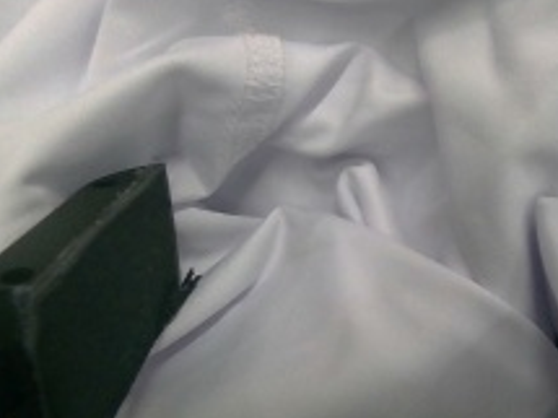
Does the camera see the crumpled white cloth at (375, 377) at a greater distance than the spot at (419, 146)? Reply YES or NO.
NO.

